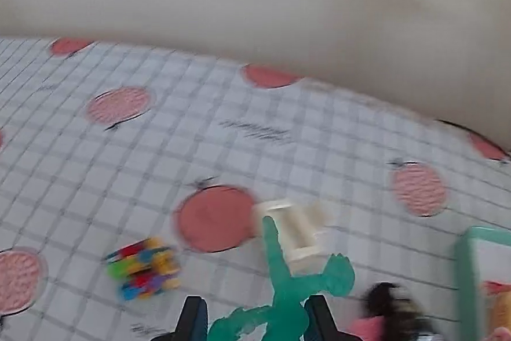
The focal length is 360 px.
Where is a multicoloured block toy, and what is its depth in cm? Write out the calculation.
Position in the image: (145, 268)
Endpoints: (135, 243), (152, 295)
Size in pixels = sqrt((152 - 135)^2 + (295 - 243)^2) = 55 px
Physical size: about 3.7 cm
Distance = focal length * physical size / size in pixels = 360 * 3.7 / 55 = 24.2 cm
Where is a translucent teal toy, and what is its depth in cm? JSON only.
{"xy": [283, 318], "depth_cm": 11.7}
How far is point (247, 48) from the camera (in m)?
0.468
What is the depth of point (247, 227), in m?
0.291
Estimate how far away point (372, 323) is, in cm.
22.6
